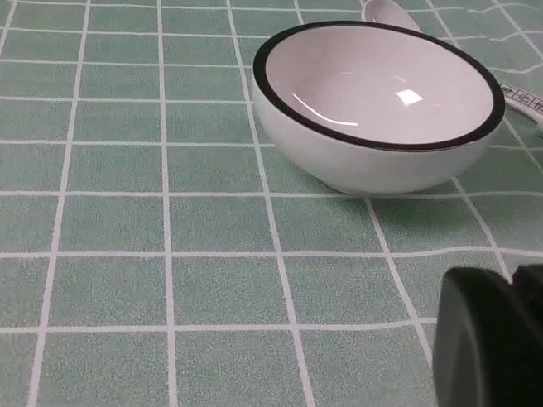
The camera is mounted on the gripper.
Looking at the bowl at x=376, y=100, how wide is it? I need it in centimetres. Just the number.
11.1
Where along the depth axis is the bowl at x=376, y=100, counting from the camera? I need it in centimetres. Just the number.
39.0
